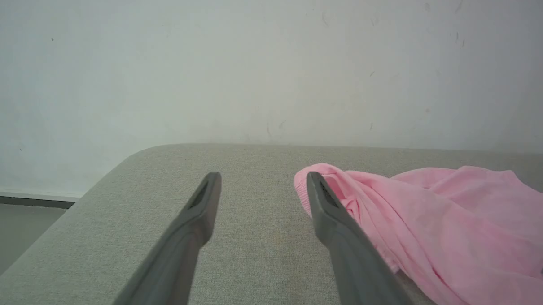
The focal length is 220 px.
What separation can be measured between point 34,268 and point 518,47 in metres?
0.910

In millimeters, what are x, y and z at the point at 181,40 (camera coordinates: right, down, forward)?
(-206, -257, 499)

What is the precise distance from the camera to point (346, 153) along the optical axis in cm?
42.3

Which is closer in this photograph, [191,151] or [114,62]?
[191,151]

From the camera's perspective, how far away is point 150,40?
50.4 centimetres

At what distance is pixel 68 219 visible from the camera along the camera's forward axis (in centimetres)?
30.7

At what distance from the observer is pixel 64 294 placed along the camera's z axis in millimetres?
209

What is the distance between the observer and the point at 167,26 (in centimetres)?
48.6

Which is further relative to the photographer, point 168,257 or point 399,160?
point 399,160

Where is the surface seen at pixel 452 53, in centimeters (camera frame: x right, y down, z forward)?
(39.7, -21.6, 46.9)

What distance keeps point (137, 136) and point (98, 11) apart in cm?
32.3

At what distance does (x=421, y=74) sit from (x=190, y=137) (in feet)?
1.985

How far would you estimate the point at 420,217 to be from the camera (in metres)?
0.205

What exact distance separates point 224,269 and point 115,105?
0.591 meters

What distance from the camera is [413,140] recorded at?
1.926 ft

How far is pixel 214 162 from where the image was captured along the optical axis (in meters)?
0.400

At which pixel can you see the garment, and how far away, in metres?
(434, 215), 0.208 metres

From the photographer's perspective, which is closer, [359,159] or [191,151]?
[359,159]
